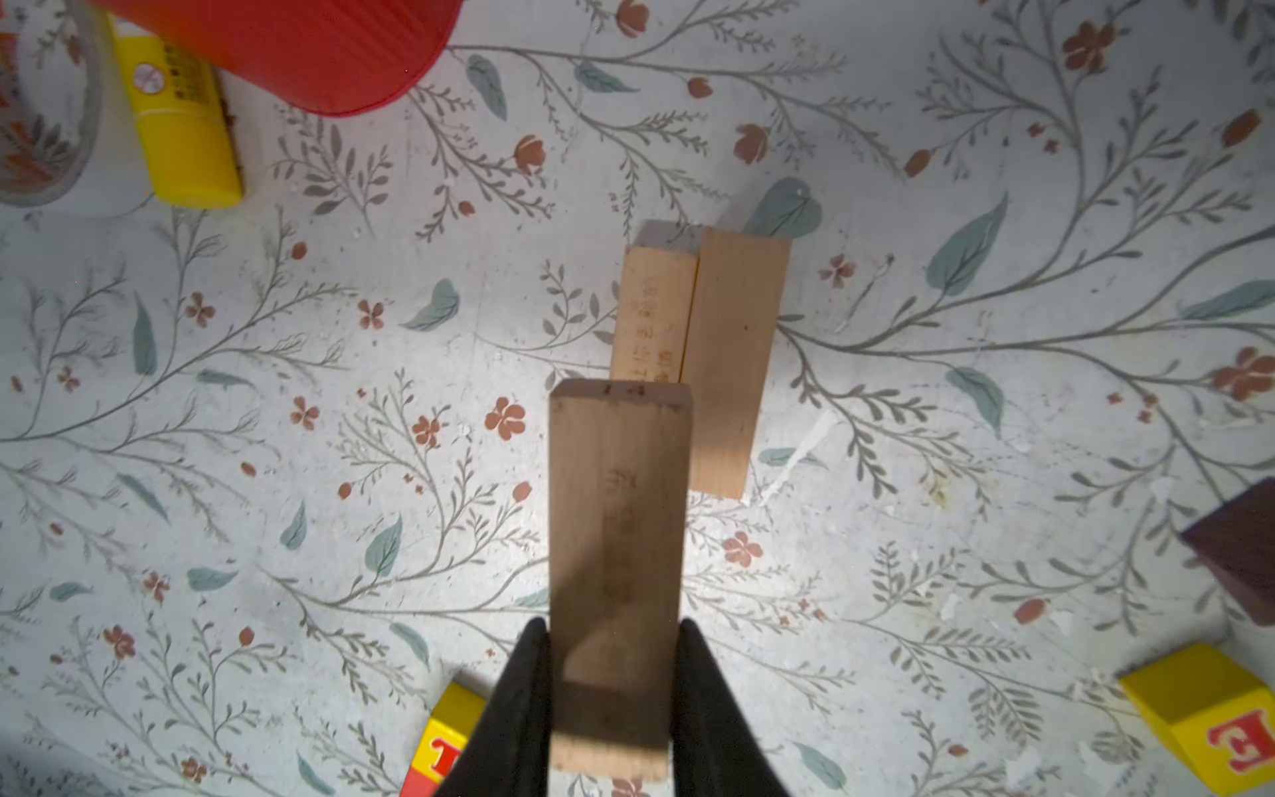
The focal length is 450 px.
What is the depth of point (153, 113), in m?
0.157
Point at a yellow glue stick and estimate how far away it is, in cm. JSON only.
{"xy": [170, 84], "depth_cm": 15.8}
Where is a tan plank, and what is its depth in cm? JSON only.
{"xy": [617, 424], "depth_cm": 7.5}
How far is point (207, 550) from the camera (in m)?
0.220
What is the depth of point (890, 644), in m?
0.171
